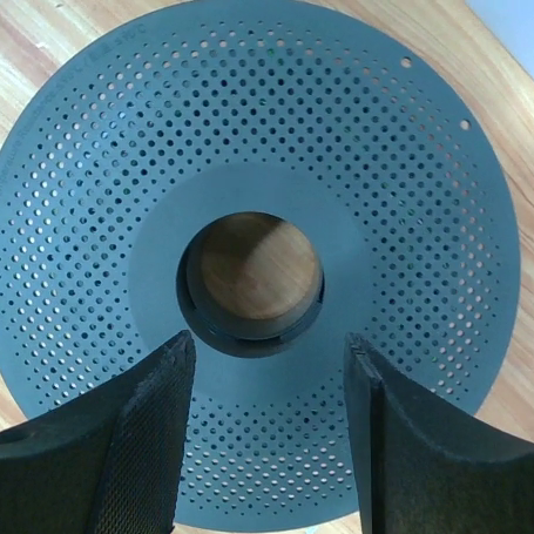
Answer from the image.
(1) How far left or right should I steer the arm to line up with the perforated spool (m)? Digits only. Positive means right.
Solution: -0.012
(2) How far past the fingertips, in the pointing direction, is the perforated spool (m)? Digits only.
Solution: 0.076
